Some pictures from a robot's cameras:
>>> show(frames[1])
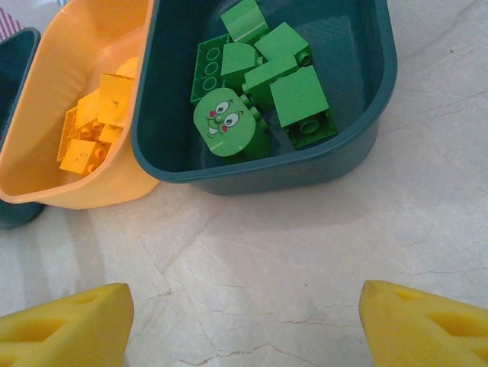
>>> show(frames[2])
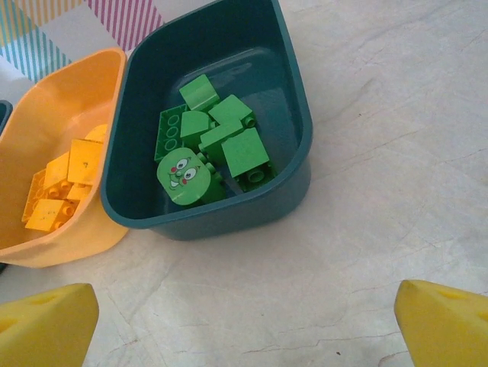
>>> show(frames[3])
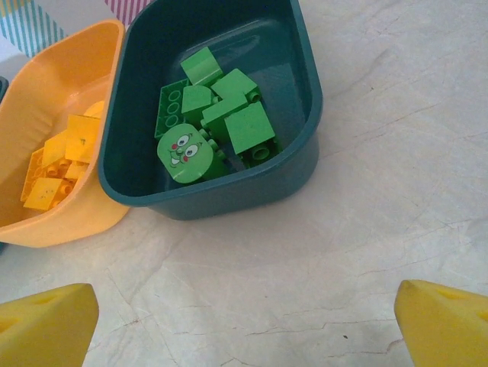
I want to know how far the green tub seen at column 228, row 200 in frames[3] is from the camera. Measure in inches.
approx. 7.9 inches
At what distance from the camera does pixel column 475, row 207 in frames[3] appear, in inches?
approx. 6.9 inches
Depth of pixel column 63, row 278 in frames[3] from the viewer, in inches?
approx. 10.7 inches
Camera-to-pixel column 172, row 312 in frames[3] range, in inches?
approx. 8.5 inches
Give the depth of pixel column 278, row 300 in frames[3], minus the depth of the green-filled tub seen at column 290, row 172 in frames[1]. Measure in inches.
1.1 inches
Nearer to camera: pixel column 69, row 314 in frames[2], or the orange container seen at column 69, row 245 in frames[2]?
pixel column 69, row 314 in frames[2]
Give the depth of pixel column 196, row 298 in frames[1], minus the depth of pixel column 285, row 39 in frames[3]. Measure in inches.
-3.4 inches
